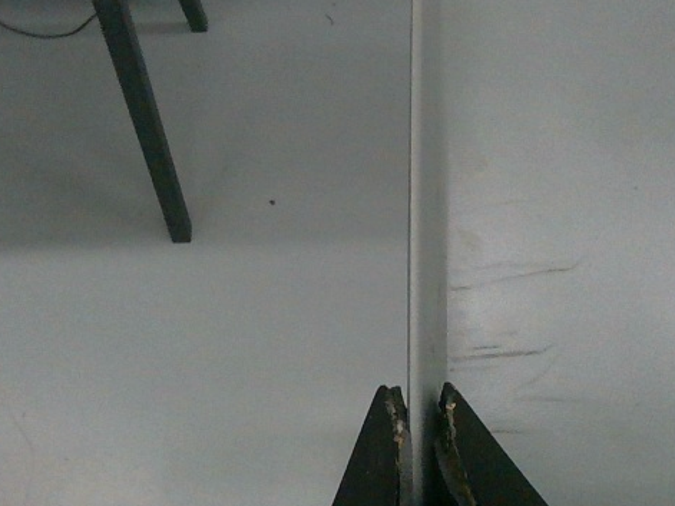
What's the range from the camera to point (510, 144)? I'd estimate 0.129 meters.
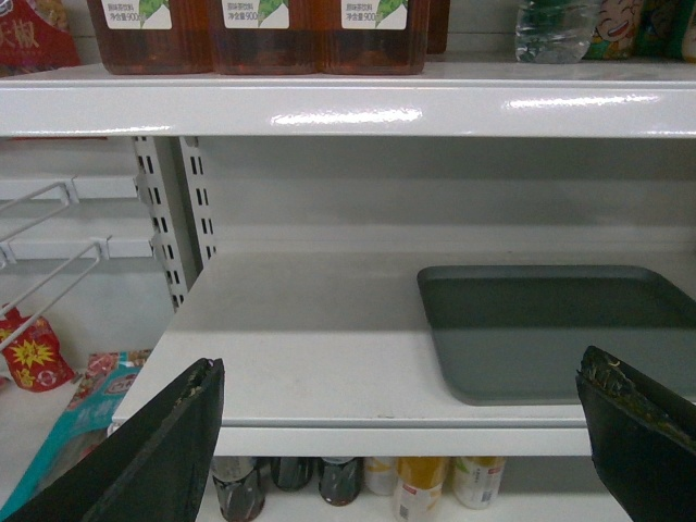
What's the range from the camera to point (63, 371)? I'd estimate 0.766 meters.
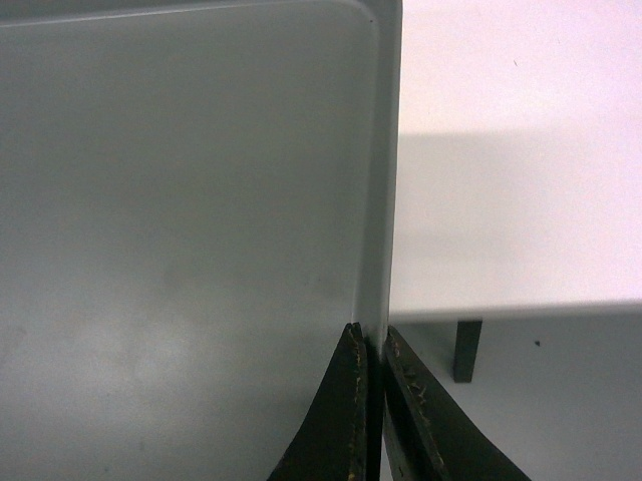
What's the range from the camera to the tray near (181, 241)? I'd estimate 0.125 meters.
